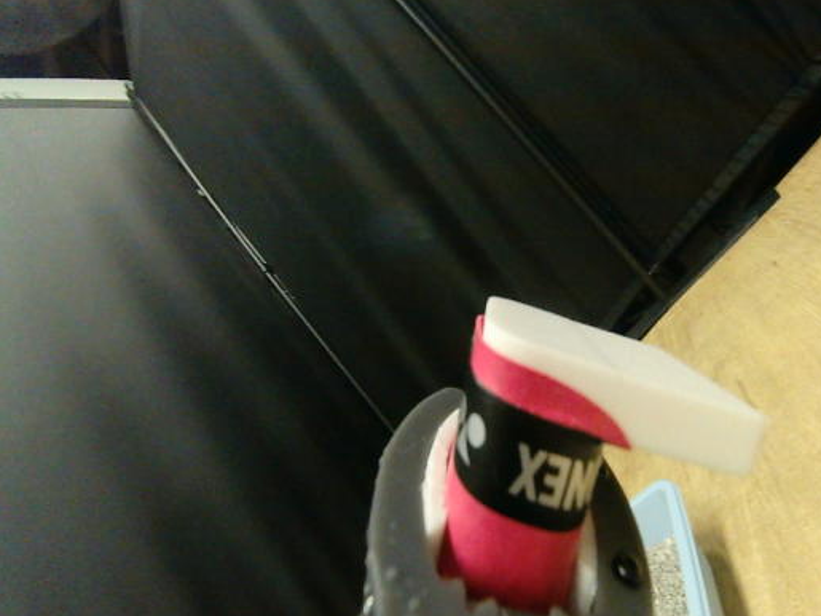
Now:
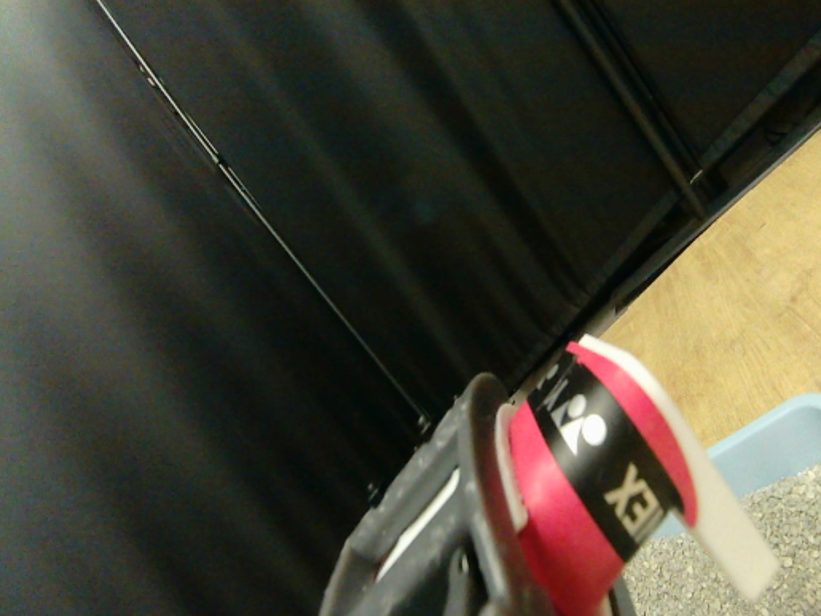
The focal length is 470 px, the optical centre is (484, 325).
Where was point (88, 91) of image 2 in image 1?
[160, 214]
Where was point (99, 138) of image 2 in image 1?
[169, 252]
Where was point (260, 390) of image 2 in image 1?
[296, 459]
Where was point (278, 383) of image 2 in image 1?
[310, 453]
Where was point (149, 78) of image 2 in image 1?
[208, 200]
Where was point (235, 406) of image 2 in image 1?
[274, 474]
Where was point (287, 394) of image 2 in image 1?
[318, 463]
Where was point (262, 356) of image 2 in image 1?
[297, 430]
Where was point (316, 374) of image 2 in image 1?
[342, 444]
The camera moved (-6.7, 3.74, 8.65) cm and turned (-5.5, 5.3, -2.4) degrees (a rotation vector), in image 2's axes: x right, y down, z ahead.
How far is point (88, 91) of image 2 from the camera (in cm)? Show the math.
Match in image 1: (160, 214)
Lens distortion: too large to triangulate
Depth ≈ 65.8 cm
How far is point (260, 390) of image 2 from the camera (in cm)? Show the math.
Match in image 1: (296, 459)
Lens distortion: small
Corrected for the turn = (296, 459) rotated by (5.5, -5.3, 2.4) degrees = (244, 407)
Shift in y = 407 - 390 = 17 px
Pixels from centre = 407 - 325 = 82 px
Depth = (focal length · move down - pixels from centre · move ahead) / shift = (470 · 3.74 - 82 · 8.65) / 17 = (1757.8 - 709.3) / 17 = 1048.5 / 17 = 61.7 cm
